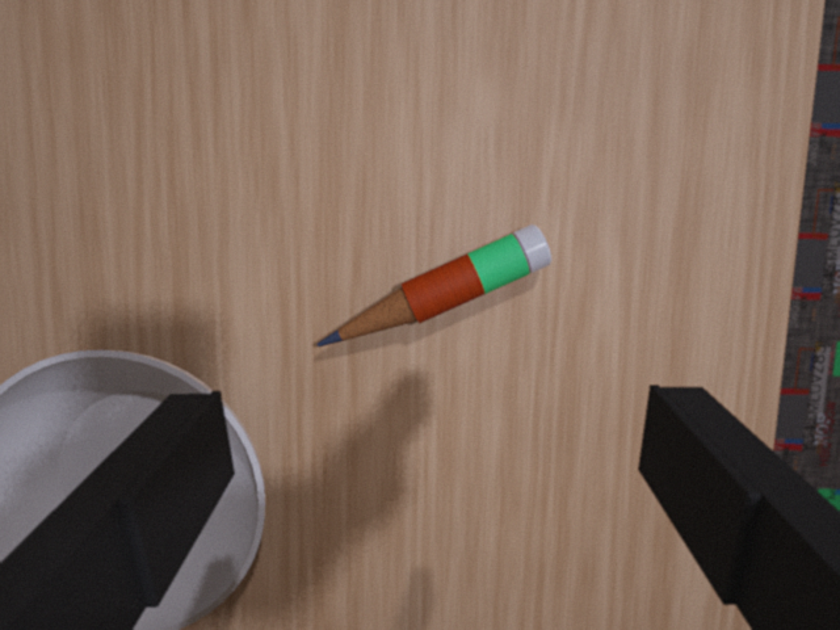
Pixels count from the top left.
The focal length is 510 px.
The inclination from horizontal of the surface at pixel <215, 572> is 51 degrees.
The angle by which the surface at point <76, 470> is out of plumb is 90 degrees.
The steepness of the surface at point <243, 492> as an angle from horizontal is 42 degrees.
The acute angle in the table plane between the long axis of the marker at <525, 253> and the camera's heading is 71 degrees.
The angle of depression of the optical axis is 83 degrees.
